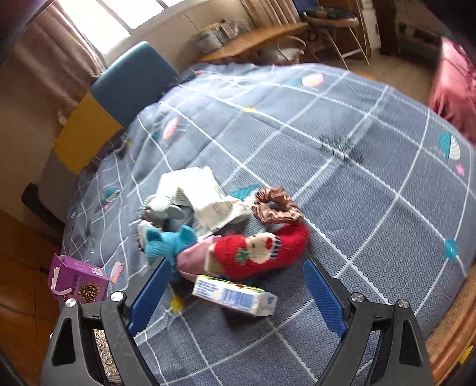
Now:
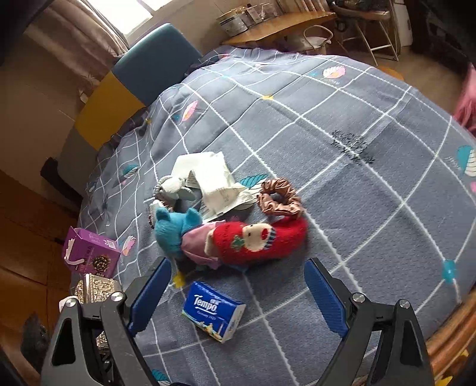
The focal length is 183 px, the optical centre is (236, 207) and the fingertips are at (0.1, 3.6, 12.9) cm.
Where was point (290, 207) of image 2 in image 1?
[291, 214]
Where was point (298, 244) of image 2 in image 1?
[302, 250]
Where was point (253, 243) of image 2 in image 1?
[258, 254]
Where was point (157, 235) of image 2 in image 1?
[148, 257]
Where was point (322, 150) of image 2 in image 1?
[311, 155]
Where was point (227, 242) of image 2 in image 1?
[231, 256]
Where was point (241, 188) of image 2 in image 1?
[234, 201]
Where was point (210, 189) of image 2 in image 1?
[201, 204]
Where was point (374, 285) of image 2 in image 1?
[384, 277]
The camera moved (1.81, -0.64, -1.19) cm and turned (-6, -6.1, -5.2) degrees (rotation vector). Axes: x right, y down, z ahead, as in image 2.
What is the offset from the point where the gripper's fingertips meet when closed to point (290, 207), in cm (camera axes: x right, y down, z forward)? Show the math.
Same point in image 1: (291, 214)
Lens distortion: small
Without the rotation = (291, 214) rotated by (6, 6.1, 5.2) degrees = (313, 201)
Shift in x = 313 − 290 = 23 px
Pixels from centre = 313 − 236 = 77 px
Depth = (focal length × move right − pixels from centre × move ahead) ÷ shift = (183 × 1.81 − 77 × (-1.19)) ÷ 23 = (331.23 − (-91.63)) ÷ 23 = 422.86 ÷ 23 = 18.4 cm
Right of the camera ≈ 5.6 cm
Down from the camera ≈ 0.0 cm
From the fingertips = (right, down, depth) − fingertips = (5.6, 0.0, 18.4) − (0.1, 3.6, 12.9) = (5.5, -3.6, 5.5) cm
Between the fingers? no
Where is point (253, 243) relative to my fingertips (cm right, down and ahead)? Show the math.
Same point in image 1: (258, 254)
Lens distortion: small
Without the rotation = (258, 254) rotated by (6, 6.1, 5.2) degrees = (274, 237)
Shift in x = 274 − 253 = 21 px
Pixels from centre = 274 − 236 = 38 px
Depth = (focal length × move right − pixels from centre × move ahead) ÷ shift = (183 × 1.81 − 38 × (-1.19)) ÷ 21 = (331.23 − (-45.22)) ÷ 21 = 376.45 ÷ 21 = 17.9 cm
Right of the camera = (x − centre x) × depth ÷ focal length = (253 − 236) × 17.9 ÷ 183 = 1.7 cm
Down from the camera = (y − centre y) × depth ÷ focal length = (243 − 207) × 17.9 ÷ 183 = 3.5 cm
From the fingertips = (right, down, depth) − fingertips = (1.7, 3.5, 17.9) − (0.1, 3.6, 12.9) = (1.6, -0.1, 5.0) cm
Between the fingers? no
